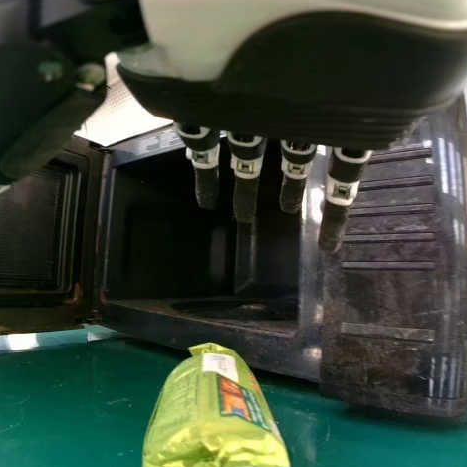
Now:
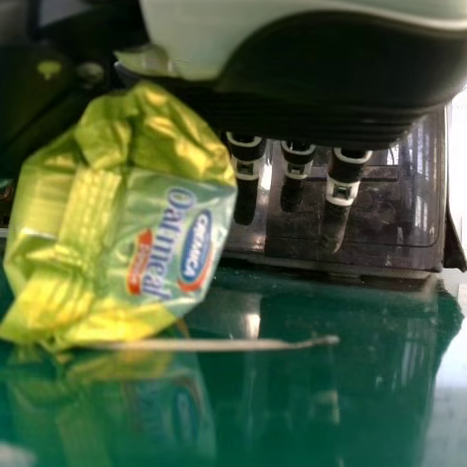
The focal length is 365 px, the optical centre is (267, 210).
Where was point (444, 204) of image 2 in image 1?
out of view
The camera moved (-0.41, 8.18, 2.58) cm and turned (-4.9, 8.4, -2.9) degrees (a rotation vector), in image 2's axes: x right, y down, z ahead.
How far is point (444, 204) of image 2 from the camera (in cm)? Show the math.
Match in image 1: out of view, so can't triangulate
Depth ≈ 18.4 cm
